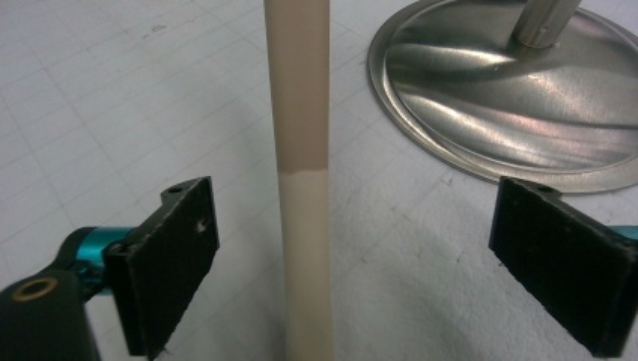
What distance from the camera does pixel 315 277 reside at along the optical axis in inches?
3.51

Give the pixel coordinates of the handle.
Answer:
[303,173]

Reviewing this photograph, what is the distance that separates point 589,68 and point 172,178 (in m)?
0.195

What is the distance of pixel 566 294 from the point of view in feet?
0.211

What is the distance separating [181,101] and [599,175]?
18.4cm

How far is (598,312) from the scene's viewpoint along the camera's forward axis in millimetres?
58

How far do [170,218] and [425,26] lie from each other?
0.561 ft

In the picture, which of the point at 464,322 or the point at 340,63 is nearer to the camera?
the point at 464,322

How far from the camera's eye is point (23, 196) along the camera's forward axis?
0.133 m

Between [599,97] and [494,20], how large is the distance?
0.231 feet

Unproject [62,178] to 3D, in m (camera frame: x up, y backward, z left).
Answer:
(0.001, -0.138, 0.109)

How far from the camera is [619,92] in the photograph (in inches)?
5.63

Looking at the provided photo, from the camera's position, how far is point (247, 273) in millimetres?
113

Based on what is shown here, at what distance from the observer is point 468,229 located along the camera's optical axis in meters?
0.120

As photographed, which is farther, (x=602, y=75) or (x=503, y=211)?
(x=602, y=75)

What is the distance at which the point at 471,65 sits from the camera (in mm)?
158

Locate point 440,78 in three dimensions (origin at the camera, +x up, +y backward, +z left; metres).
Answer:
(0.048, -0.156, -0.058)

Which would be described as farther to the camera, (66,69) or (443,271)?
(66,69)
